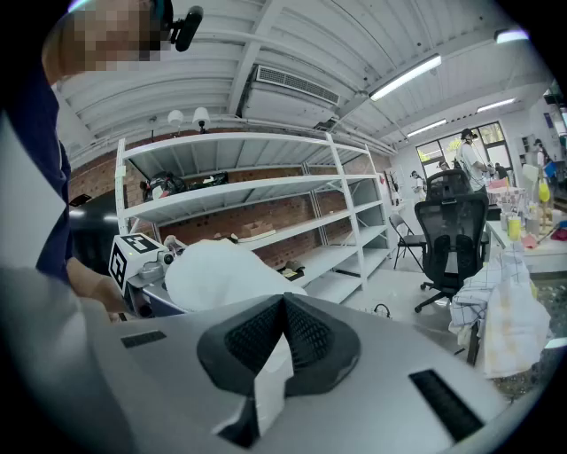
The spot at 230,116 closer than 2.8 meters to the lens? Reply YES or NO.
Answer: YES.
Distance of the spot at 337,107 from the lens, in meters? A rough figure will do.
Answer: 1.90 meters.
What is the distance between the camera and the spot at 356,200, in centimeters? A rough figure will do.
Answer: 233 centimeters.
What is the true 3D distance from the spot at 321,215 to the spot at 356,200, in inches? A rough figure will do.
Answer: 37 inches.
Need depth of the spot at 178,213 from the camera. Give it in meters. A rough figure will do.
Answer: 0.98 meters.
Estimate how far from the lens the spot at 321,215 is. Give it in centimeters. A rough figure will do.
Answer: 195 centimeters.
